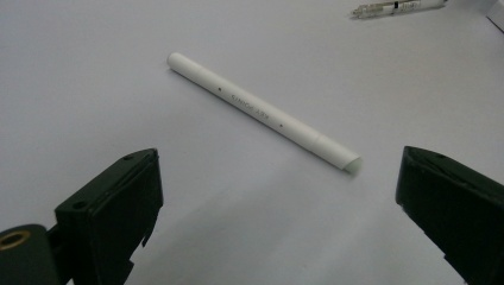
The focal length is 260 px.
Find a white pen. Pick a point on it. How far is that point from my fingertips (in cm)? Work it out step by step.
Where the fingertips would meet: pixel (274, 159), depth ≈ 11.4 cm
White pen: pixel (262, 111), depth ≈ 16.1 cm
Ahead = object depth − fingertip depth = 16.1 − 11.4 = 4.7 cm
Right of the fingertips ≈ -0.4 cm
Down from the fingertips ≈ -2.7 cm
Total distance = √(ahead² + right² + down²) = √(4.7² + (-0.4)² + (-2.7)²) = 5.4 cm
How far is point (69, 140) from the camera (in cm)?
14.4
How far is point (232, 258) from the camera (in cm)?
11.9
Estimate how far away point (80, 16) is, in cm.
21.2
